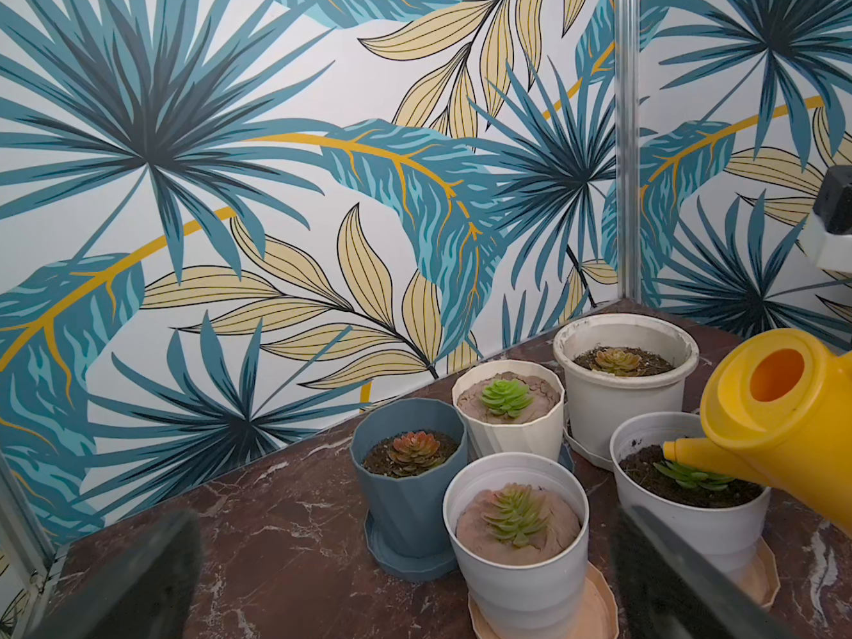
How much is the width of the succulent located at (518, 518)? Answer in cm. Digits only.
6
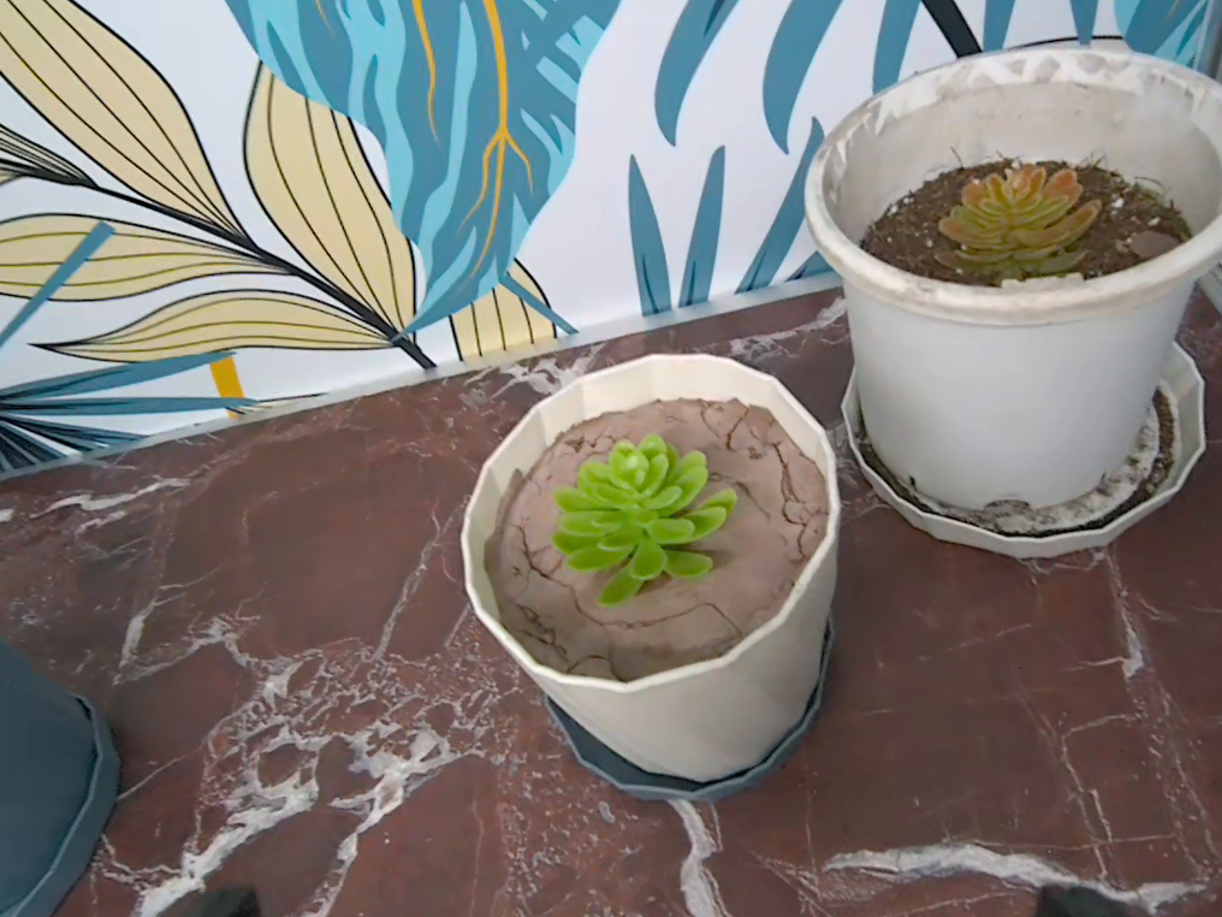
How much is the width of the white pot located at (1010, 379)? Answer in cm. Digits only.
16
